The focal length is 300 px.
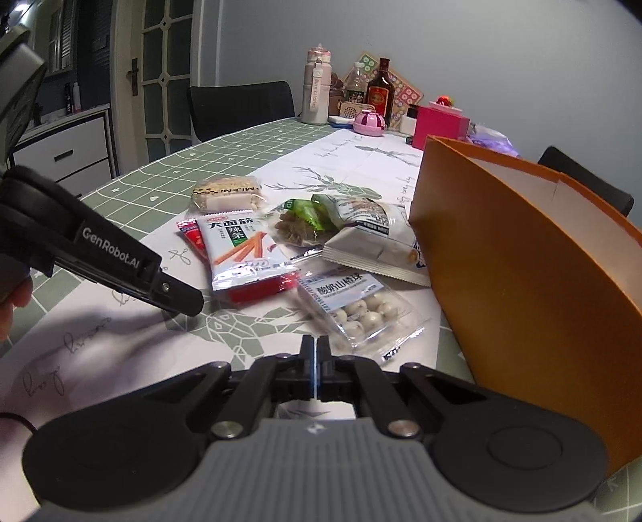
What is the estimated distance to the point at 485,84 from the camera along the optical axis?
0.750 meters

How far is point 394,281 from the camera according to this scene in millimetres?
256

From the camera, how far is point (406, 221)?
23.6 cm

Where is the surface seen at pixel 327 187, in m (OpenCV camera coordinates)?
(0.014, -0.118, 0.417)

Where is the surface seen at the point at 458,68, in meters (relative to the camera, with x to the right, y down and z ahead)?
(0.473, -0.681, 0.760)

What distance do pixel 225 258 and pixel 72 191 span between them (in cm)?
188.8

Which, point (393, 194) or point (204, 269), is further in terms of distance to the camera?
point (393, 194)

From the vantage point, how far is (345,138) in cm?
70.1

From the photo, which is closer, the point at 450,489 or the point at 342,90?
the point at 450,489

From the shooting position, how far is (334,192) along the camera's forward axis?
40.4 centimetres

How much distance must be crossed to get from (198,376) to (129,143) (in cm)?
208.2

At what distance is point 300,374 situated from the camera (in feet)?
0.319

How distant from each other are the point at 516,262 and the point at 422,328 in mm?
91

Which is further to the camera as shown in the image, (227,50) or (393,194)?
(227,50)

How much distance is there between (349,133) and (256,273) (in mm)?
697

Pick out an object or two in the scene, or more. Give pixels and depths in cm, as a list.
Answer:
- pink box (439, 125): 64.5 cm
- dark bottle (380, 94): 88.7 cm
- pink round container (369, 121): 74.5 cm
- orange paper bag (522, 261): 13.9 cm
- tall bottle (315, 92): 75.9 cm
- grain bar (229, 193): 32.0 cm

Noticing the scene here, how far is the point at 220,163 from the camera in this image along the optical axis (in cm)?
47.9

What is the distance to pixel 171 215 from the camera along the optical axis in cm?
32.1
